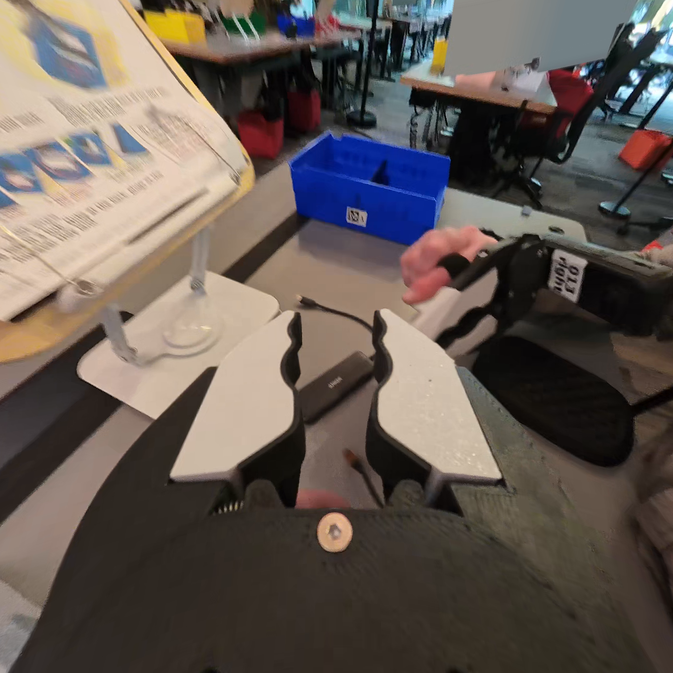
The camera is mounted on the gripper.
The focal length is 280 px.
- Compare the depth of point 10,509 and point 536,145; which is closer to the camera?
- In the comparison between point 10,509 and point 536,145, the closer to the camera is point 10,509.
- So how much further back is the hub seen at 337,382 than point 202,477, then in cm?
- The hub seen at 337,382 sits deeper in the scene than point 202,477, by 29.0 centimeters.
- What depth would a depth sensor at the camera report for point 561,337 in cm?
- The camera depth at point 561,337 is 43.7 centimeters.
- Camera-to-point 158,387 range in cm?
- Measured from the camera, point 158,387 is 33.6 centimeters away.
- how far point 10,509 from the hub seen at 337,382
[cm]
- A string stretched from point 10,509 to the hub seen at 337,382 would measure 32.7 centimeters.
